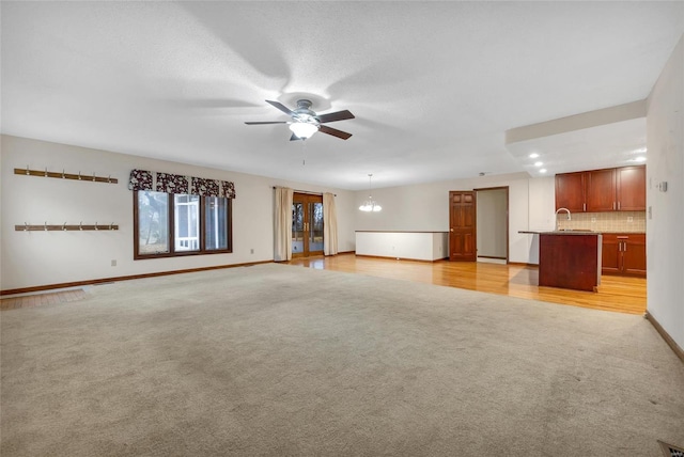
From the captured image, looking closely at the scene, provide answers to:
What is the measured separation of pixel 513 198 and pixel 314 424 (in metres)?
8.12

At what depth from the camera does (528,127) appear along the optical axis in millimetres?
4113

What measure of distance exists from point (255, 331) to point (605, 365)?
2.90 metres

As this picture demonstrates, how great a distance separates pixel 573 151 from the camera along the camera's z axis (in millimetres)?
4719

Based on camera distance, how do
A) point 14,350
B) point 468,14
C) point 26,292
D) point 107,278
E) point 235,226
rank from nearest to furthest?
point 468,14 → point 14,350 → point 26,292 → point 107,278 → point 235,226

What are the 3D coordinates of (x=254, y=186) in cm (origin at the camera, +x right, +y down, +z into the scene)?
(-246, -119, 812)

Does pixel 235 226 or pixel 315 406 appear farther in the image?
pixel 235 226

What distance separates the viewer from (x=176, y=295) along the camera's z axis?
436 centimetres

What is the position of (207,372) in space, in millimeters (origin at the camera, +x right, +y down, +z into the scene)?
(-958, 1027, 2059)

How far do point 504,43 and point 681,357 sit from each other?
2.80 m

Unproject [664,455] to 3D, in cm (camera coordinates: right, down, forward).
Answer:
(144, 102, 129)

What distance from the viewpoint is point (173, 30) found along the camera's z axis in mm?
2141

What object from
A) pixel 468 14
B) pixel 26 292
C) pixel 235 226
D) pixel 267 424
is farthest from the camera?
pixel 235 226

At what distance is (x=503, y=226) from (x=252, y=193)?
7702 millimetres

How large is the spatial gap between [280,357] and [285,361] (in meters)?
0.09

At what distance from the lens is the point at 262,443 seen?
1.37 meters

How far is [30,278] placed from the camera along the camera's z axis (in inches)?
187

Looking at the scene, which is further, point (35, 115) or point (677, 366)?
point (35, 115)

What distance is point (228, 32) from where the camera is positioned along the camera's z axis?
85.3 inches

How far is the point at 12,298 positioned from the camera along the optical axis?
14.5 feet

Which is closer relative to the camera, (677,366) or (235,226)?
(677,366)

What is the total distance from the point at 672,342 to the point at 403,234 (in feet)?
21.7

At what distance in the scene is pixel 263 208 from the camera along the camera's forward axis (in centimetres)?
834
